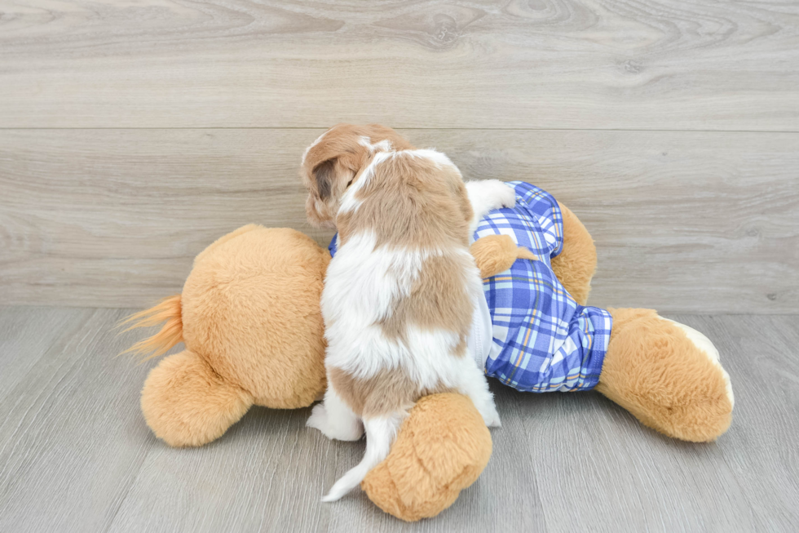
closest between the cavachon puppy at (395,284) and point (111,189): the cavachon puppy at (395,284)
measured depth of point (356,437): 549 millimeters
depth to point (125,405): 605 millimeters
